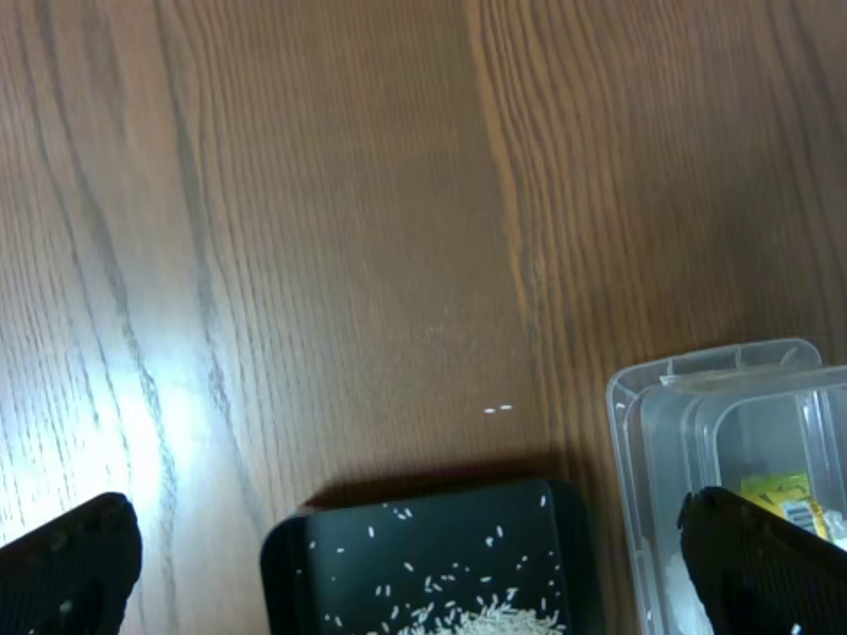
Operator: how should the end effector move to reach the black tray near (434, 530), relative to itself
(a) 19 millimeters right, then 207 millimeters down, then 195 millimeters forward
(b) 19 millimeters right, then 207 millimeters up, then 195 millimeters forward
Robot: a
